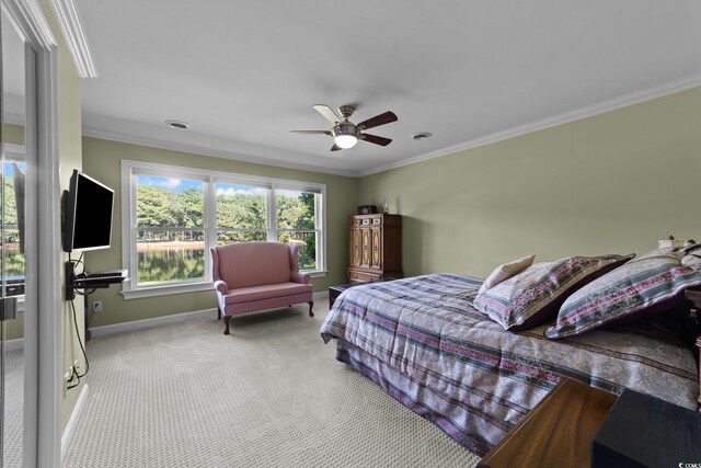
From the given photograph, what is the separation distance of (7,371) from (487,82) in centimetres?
351

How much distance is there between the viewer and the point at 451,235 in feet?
14.3

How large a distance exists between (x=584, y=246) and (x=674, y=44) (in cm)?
184

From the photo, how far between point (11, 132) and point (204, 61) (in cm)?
139

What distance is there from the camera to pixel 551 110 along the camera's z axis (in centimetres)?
302

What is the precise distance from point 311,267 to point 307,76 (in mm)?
3701

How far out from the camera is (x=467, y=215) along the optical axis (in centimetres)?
414

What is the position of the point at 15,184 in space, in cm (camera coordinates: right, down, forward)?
(-147, -22, 125)

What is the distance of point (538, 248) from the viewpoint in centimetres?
340

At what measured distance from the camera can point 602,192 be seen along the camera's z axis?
2.93 meters

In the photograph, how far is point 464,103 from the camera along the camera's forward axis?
2896mm

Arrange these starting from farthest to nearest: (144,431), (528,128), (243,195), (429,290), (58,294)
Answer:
(243,195)
(528,128)
(429,290)
(144,431)
(58,294)

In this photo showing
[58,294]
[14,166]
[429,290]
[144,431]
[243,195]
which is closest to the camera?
[14,166]

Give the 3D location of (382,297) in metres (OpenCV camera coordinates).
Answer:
(0.27, 0.53, 2.34)

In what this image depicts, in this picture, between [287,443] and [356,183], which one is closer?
[287,443]

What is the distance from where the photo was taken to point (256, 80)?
2.47 m

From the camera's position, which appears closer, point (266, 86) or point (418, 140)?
point (266, 86)

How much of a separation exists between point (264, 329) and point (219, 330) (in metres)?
0.58

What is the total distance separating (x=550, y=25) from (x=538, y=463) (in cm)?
237

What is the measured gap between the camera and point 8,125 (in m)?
1.17

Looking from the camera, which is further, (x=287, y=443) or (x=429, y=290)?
(x=429, y=290)

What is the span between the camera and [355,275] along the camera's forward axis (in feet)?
17.6

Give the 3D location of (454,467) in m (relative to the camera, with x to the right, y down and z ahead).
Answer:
(0.56, 1.25, 1.52)
